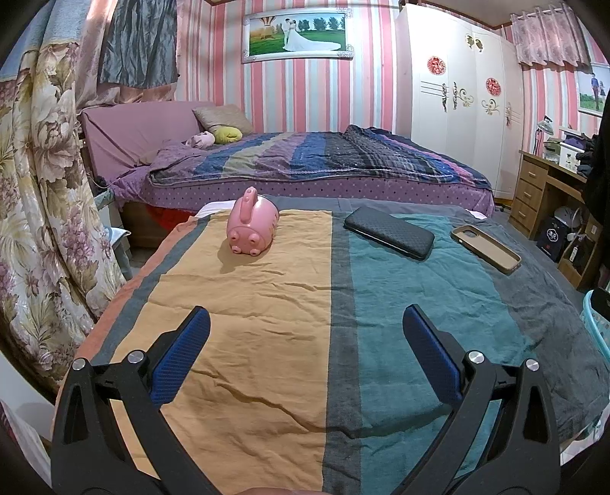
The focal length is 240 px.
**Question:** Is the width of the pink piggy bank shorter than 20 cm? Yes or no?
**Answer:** yes

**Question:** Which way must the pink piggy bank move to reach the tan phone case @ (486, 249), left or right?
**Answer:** right

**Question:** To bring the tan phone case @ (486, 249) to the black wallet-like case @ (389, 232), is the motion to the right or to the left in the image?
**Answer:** left

